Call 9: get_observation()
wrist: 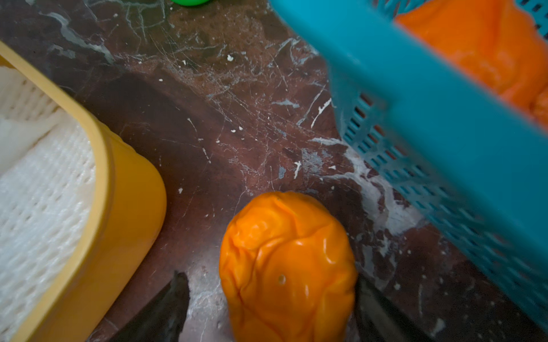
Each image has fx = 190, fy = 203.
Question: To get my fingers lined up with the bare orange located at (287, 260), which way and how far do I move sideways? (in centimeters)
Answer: 0.8 right

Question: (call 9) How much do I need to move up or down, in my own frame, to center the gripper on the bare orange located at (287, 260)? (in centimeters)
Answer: 2.1 up

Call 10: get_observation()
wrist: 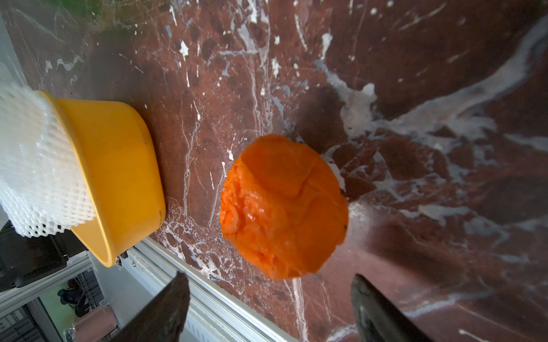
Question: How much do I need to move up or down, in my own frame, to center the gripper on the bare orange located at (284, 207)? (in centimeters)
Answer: 4.5 up

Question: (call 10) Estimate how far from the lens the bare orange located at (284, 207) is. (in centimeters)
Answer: 7.1

